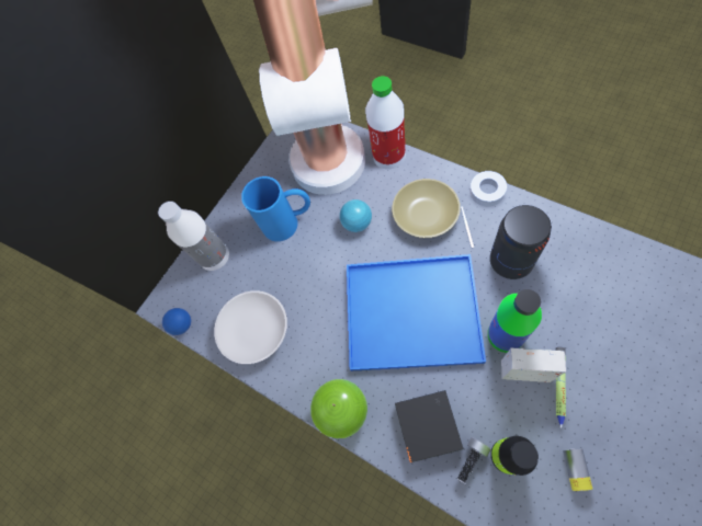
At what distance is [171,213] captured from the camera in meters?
0.698

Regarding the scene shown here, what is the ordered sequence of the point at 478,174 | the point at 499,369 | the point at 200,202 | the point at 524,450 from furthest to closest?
the point at 200,202, the point at 478,174, the point at 499,369, the point at 524,450

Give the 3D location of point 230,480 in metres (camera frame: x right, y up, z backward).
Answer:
(-0.338, -0.612, -1.319)

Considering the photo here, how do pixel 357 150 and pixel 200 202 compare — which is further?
pixel 200 202

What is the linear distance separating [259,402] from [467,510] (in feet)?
2.851

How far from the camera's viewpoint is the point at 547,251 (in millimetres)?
772

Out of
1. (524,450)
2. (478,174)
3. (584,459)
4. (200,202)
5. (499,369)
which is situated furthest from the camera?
(200,202)

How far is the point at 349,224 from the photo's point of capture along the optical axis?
0.795 m

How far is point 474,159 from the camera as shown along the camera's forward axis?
5.309 ft

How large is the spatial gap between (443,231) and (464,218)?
0.190 feet

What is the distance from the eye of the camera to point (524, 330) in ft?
1.988

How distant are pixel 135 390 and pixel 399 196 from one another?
1.115 m

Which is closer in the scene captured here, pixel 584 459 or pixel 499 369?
pixel 584 459

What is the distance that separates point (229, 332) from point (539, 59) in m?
1.583

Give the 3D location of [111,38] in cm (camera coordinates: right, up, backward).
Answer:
(-38.0, 35.6, -74.4)

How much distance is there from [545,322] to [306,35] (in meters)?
0.549

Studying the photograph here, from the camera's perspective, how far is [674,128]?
155.8 centimetres

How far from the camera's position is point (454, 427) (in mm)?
660

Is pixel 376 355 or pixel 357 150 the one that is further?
pixel 357 150

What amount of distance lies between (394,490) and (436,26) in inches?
61.57

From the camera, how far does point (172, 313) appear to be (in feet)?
2.532

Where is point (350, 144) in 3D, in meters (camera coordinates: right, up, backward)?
(-0.001, 0.220, -0.868)

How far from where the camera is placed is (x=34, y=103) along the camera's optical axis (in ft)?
2.248
